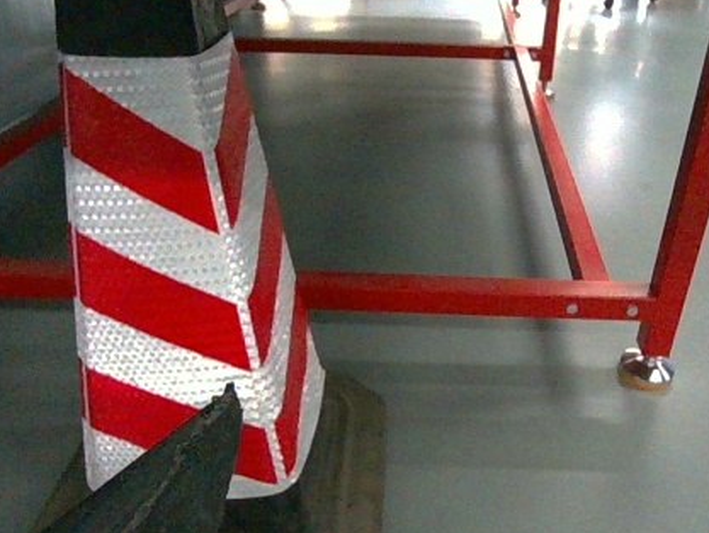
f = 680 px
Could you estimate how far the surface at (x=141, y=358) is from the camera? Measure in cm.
61 centimeters

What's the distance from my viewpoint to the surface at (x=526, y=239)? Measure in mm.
1252 millimeters

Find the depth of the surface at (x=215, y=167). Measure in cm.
53 centimeters

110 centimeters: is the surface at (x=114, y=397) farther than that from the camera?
No

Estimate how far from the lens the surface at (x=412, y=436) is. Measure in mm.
861 millimeters

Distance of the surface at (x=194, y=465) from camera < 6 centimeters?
No

